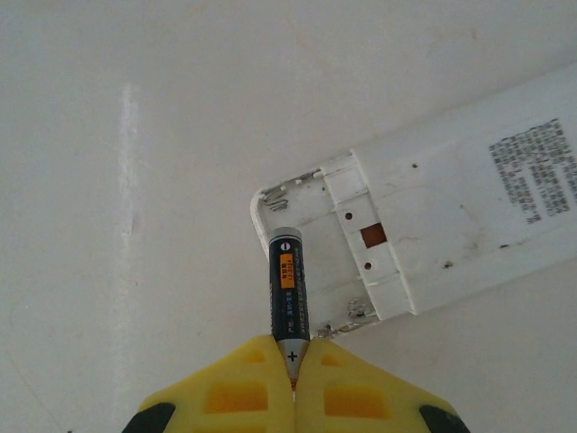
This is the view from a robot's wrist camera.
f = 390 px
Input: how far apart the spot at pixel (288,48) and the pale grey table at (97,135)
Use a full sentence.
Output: As the crow flies, the spot at pixel (288,48) to the pale grey table at (97,135) is 7.1cm.
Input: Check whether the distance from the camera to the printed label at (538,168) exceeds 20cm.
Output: No.
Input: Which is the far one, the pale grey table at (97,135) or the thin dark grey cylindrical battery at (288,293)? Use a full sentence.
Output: Ranking the pale grey table at (97,135) and the thin dark grey cylindrical battery at (288,293) by depth, the farther comes out as the pale grey table.
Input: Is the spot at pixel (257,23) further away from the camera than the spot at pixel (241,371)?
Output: Yes.
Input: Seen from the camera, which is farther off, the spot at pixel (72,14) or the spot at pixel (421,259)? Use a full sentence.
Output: Of the spot at pixel (72,14) and the spot at pixel (421,259), the camera is farther from the spot at pixel (72,14).
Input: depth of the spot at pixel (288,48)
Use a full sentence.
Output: The camera sees the spot at pixel (288,48) at a depth of 12.8cm.
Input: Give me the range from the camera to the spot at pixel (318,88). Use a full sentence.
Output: The camera sees the spot at pixel (318,88) at a depth of 12.7cm.
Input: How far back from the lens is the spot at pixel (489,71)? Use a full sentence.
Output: The spot at pixel (489,71) lies at roughly 12.2cm from the camera.
